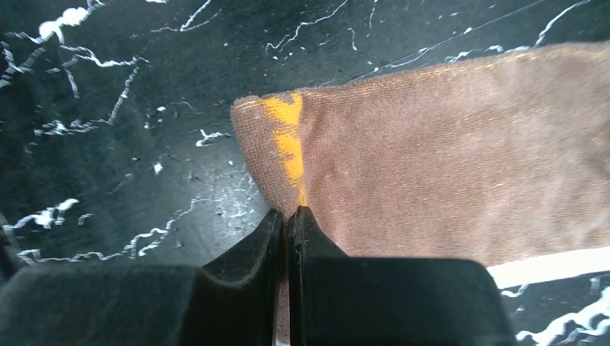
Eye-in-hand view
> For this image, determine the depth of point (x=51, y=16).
Somewhere near 17.6 centimeters.
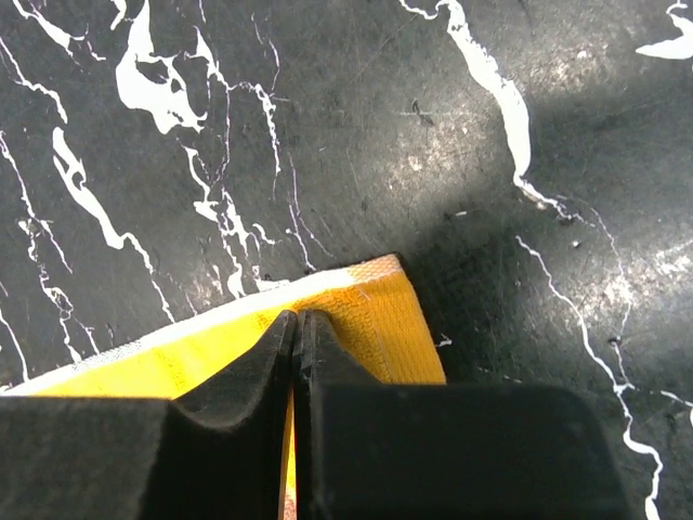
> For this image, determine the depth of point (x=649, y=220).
Somewhere near 11.6 centimeters.
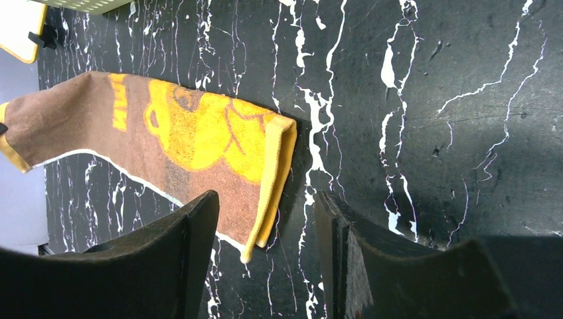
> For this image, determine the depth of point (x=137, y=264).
Somewhere near 6.2 centimeters.
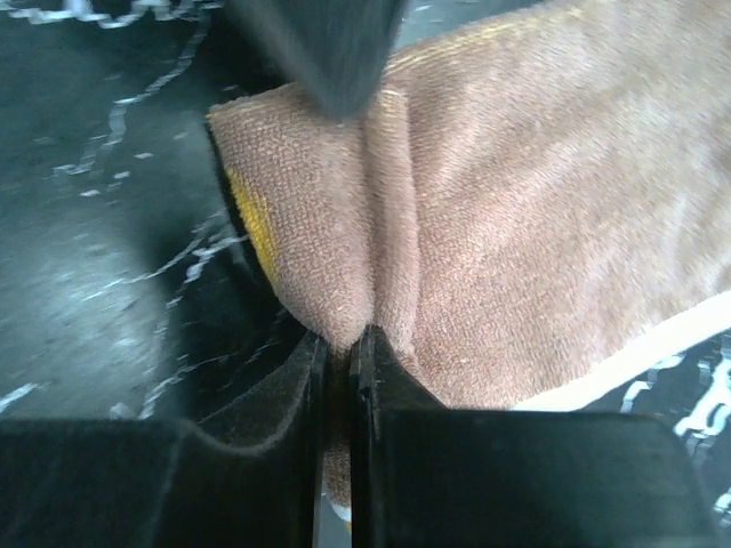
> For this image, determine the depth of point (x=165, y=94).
Somewhere near 13.1 centimeters.
